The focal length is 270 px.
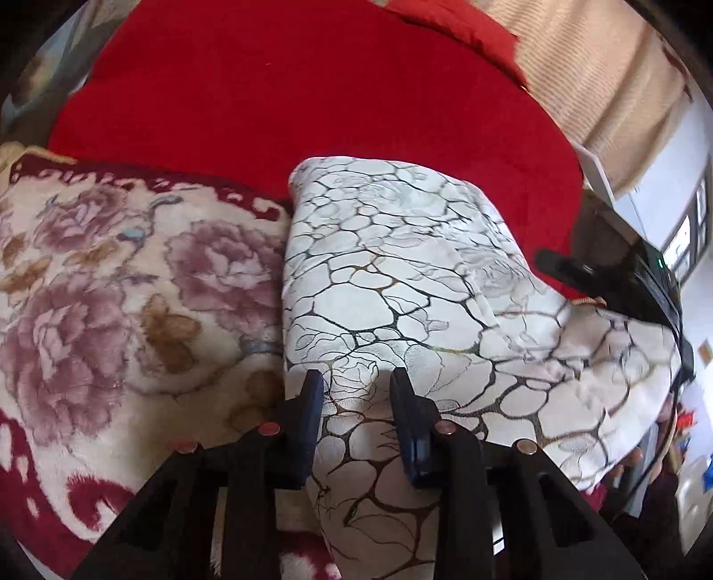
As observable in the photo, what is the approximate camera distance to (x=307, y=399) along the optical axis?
93mm

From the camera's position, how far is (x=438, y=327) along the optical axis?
0.432 feet

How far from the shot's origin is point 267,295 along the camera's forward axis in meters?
0.230

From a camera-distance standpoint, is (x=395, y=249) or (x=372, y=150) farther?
(x=372, y=150)

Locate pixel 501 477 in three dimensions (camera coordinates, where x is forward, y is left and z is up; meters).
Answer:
(0.062, -0.044, -0.052)

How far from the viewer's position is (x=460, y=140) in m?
0.445

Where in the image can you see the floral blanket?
[111,290]

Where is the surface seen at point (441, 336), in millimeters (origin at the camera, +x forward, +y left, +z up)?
(128, -42, -14)

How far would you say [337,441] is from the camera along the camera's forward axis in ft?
0.313

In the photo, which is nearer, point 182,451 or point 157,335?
point 182,451

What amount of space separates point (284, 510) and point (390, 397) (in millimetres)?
94

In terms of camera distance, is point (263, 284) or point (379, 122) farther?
point (379, 122)

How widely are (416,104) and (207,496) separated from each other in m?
0.591

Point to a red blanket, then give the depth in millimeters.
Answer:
(311, 89), 358 millimeters

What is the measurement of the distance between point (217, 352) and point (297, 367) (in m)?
0.086

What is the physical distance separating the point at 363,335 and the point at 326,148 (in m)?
0.375

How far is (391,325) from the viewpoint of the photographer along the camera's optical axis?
134 millimetres

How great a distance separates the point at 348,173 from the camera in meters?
0.221

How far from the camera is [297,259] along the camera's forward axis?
168mm
